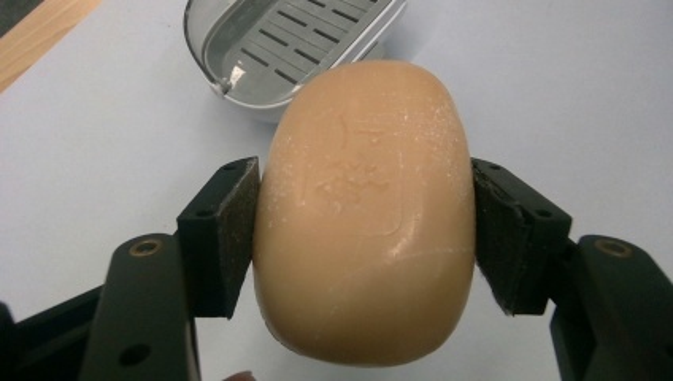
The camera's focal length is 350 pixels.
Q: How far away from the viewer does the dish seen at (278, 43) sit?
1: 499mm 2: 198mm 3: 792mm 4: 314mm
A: 2
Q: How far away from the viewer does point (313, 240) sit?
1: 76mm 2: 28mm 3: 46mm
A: 1
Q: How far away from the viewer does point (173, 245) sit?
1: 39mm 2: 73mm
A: 2
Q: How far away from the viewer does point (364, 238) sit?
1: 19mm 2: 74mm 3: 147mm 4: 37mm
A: 2
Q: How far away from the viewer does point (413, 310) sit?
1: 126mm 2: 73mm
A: 2
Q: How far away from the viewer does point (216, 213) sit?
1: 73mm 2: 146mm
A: 1
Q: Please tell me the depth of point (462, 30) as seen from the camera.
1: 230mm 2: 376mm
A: 1
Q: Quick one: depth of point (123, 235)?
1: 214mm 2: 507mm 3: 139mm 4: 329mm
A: 1
